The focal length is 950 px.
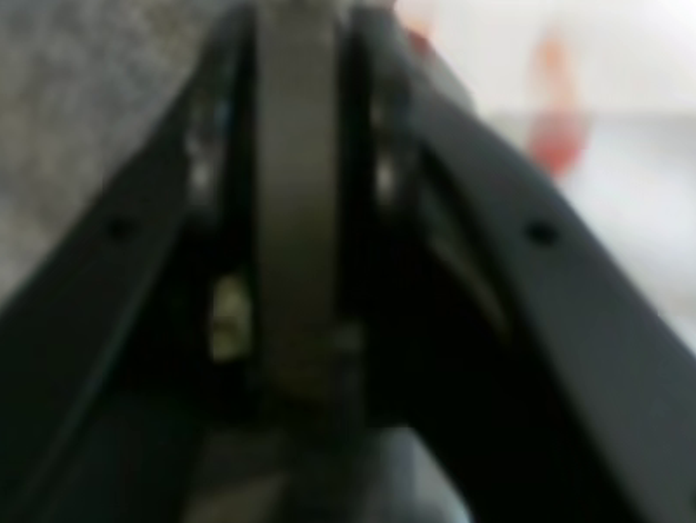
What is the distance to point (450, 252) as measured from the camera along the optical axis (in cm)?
8.3

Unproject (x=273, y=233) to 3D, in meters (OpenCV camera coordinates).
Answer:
(-0.007, -0.003, 0.092)

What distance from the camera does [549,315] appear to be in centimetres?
7.3

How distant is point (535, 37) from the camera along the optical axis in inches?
4.28

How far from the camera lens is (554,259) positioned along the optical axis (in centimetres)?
7.9

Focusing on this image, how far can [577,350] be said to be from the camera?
2.77 inches

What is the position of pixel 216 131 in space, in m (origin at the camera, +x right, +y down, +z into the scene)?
(-0.013, -0.013, 0.092)

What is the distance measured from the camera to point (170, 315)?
0.269ft

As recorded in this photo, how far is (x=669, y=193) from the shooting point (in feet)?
0.371

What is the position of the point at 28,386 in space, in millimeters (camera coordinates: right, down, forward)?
(-22, 9, 67)

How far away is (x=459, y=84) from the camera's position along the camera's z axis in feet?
0.361

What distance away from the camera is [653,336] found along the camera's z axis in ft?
0.238
